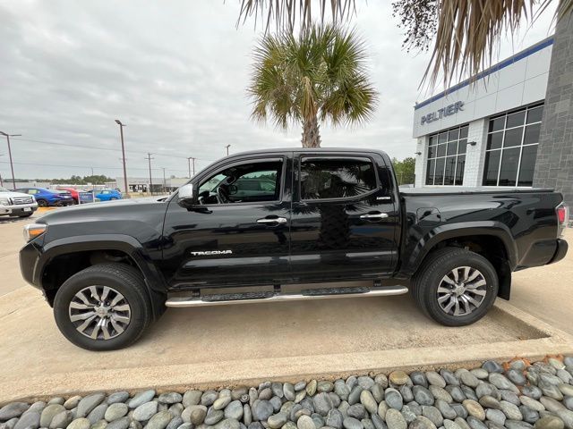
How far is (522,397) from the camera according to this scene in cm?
190

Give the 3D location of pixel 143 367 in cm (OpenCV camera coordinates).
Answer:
(-113, 122, 211)

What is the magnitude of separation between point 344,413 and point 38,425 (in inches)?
79.8

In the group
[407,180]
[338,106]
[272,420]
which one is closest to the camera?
[272,420]

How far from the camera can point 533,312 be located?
2932mm

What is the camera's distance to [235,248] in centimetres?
247

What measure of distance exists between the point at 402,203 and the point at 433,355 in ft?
4.41

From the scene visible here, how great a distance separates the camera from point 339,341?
2.54 meters

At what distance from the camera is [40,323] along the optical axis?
2908 millimetres

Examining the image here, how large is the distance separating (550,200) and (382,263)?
183cm

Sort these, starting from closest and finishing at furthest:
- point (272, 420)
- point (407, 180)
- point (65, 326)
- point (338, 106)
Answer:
point (272, 420)
point (65, 326)
point (338, 106)
point (407, 180)

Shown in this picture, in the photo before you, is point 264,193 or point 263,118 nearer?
point 264,193

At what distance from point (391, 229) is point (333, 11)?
1.85 m

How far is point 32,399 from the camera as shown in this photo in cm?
188

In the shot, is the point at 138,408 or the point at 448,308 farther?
the point at 448,308

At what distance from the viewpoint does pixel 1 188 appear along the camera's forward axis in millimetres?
12375

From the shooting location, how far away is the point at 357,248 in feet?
8.46

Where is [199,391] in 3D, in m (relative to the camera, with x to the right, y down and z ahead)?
(-0.64, 1.31, 1.96)

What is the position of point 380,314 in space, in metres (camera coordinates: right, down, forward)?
(1.06, 1.13, 3.02)

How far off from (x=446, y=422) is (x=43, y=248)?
3.38 meters

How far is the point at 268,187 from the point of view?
9.73 feet

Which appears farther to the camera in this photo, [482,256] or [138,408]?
[482,256]

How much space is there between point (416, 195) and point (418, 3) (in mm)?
2448
